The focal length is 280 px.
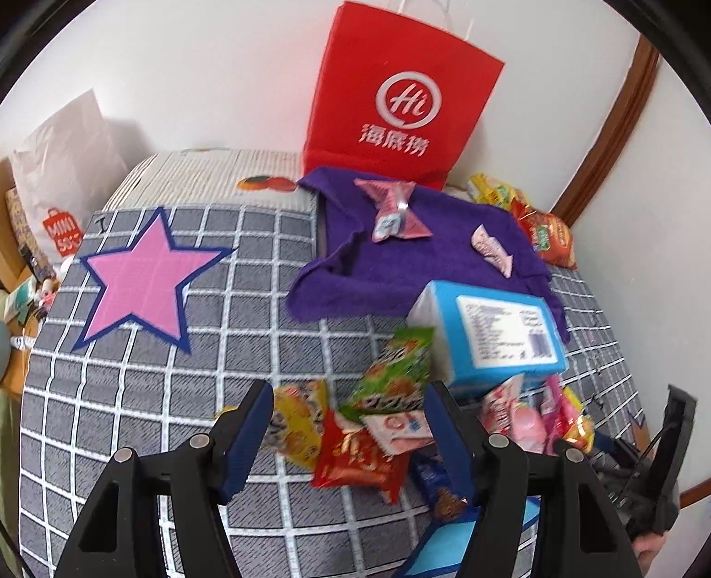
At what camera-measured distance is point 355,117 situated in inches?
12.64

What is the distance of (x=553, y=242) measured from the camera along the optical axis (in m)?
0.431

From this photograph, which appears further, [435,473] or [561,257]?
[561,257]

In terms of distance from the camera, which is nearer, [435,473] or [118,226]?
[435,473]

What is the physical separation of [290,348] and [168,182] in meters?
0.311

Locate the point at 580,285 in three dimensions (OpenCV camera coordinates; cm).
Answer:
(48.2, -2.1, 46.3)

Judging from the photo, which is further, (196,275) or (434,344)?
(196,275)

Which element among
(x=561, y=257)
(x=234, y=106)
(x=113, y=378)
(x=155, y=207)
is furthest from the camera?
(x=561, y=257)

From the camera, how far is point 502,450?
0.063 meters

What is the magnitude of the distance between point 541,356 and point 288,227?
29.4 cm

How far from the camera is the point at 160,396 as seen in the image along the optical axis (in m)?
0.160

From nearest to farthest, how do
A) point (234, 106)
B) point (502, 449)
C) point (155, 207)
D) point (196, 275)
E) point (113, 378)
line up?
point (502, 449) < point (113, 378) < point (196, 275) < point (155, 207) < point (234, 106)

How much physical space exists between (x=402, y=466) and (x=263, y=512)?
0.102m

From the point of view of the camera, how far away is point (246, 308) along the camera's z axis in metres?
0.231

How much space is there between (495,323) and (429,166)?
276mm

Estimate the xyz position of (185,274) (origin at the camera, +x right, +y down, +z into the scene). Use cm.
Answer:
(-16.2, -1.7, 23.4)

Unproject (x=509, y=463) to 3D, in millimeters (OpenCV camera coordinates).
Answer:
(43, 46, 58)

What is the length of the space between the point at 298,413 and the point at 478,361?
0.133m

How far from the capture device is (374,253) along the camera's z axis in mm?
313

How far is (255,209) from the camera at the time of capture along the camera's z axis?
1.006ft

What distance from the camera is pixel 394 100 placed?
303 mm

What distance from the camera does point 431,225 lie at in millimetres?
385

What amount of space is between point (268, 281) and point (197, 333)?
8.3cm
